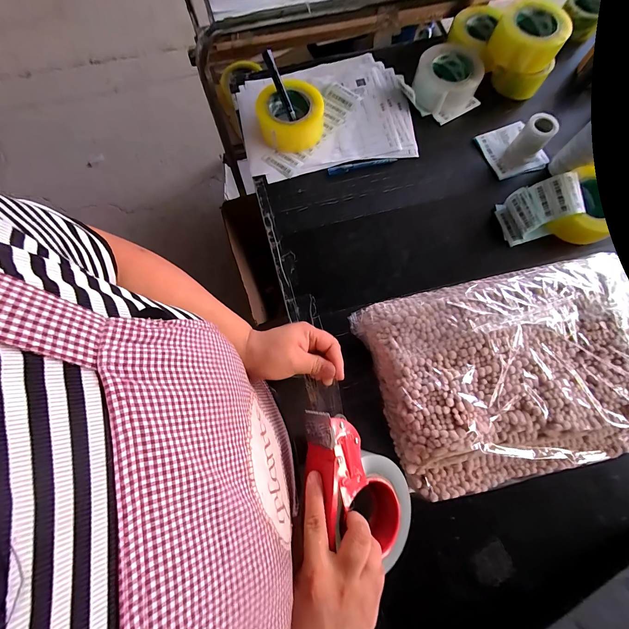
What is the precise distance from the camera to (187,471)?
0.596ft

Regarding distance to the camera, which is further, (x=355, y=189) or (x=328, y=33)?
(x=328, y=33)

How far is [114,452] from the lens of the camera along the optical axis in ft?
0.51

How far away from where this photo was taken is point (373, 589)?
0.26m

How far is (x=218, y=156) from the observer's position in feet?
4.95

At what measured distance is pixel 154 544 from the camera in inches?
6.19

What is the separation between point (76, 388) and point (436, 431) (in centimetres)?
36.4

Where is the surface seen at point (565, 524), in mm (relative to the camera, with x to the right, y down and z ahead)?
(345, 288, 406)

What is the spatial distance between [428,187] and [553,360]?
1.155 feet

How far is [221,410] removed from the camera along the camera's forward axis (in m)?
0.22

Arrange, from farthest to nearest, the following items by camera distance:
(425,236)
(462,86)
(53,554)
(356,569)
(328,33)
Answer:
1. (328,33)
2. (462,86)
3. (425,236)
4. (356,569)
5. (53,554)

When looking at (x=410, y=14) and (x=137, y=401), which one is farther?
(x=410, y=14)

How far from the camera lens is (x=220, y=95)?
0.89 meters

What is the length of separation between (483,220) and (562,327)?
0.23m

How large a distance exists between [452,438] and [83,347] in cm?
38.1

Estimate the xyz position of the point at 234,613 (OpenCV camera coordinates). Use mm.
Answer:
(-48, 180, 178)

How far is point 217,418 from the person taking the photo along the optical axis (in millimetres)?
217

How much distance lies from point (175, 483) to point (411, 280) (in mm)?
423

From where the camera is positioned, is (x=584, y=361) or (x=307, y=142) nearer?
(x=584, y=361)

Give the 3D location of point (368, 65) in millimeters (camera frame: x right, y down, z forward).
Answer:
(113, -524, 621)

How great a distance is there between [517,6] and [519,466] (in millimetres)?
789

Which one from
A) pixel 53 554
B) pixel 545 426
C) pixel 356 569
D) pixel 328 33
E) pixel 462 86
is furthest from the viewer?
pixel 328 33

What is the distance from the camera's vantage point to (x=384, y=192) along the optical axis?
54.9 centimetres
